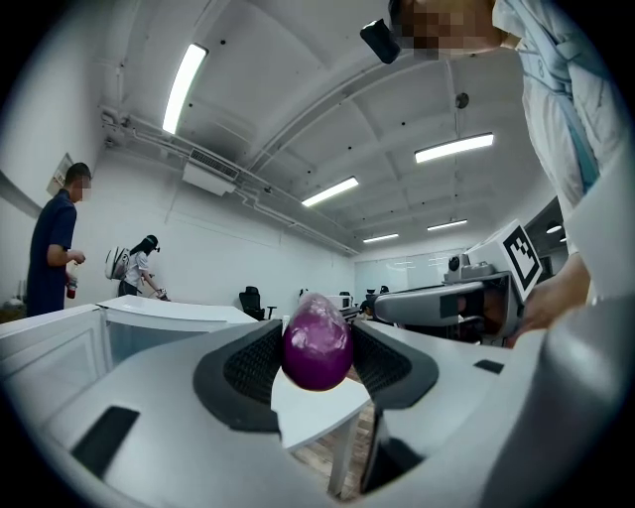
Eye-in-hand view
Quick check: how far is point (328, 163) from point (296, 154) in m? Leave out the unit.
0.69
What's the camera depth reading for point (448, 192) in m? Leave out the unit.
3.25
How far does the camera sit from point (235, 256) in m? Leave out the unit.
2.87
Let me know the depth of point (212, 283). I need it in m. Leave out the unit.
2.46
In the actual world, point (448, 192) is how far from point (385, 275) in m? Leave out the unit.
3.46
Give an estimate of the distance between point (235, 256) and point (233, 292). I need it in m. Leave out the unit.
0.73
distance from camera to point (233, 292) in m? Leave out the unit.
2.73
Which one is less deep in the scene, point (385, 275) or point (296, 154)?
point (296, 154)
